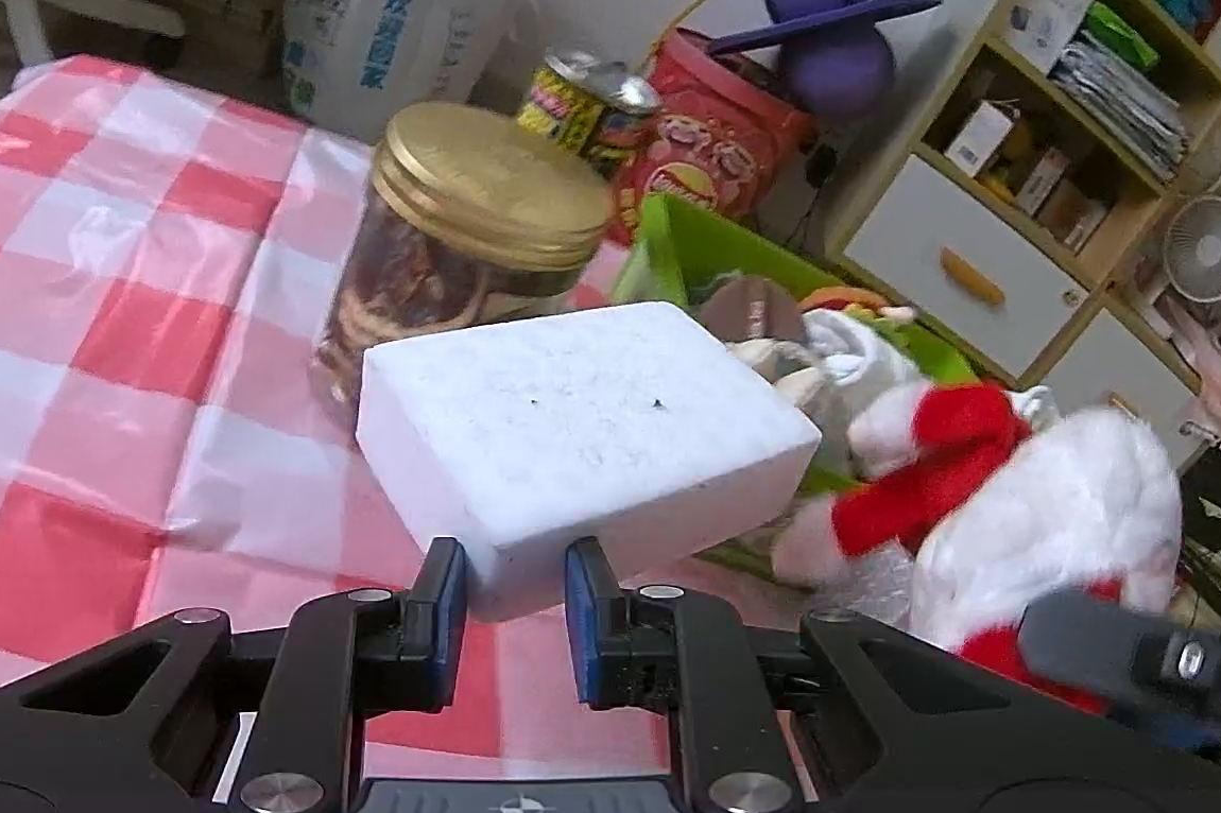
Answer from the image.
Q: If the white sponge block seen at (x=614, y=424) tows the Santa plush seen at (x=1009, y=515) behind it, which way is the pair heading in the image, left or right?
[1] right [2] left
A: 2
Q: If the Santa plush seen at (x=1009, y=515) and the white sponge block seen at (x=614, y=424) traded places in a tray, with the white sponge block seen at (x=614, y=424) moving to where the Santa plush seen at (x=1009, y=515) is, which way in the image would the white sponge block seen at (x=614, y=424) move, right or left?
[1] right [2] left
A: 1
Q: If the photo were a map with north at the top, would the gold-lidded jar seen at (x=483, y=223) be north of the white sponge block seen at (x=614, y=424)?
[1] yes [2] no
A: 1
